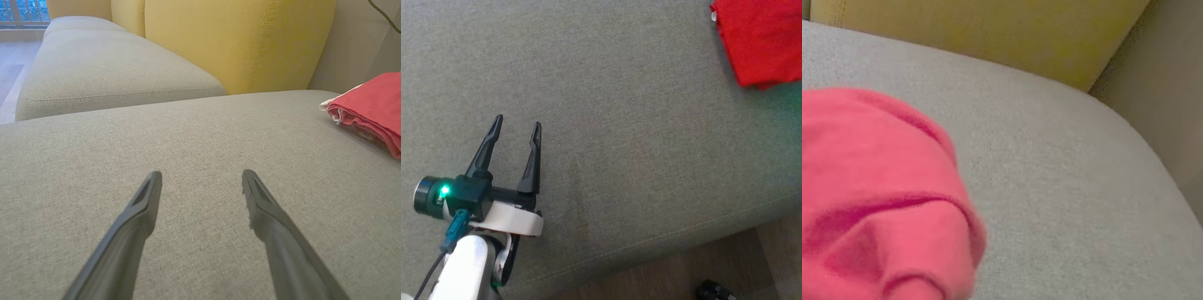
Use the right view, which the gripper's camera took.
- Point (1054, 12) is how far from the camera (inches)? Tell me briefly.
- Roughly 19.1 inches from the viewpoint.
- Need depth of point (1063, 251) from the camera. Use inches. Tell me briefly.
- Looks like 12.0 inches.
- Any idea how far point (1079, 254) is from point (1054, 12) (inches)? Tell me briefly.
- roughly 9.9 inches
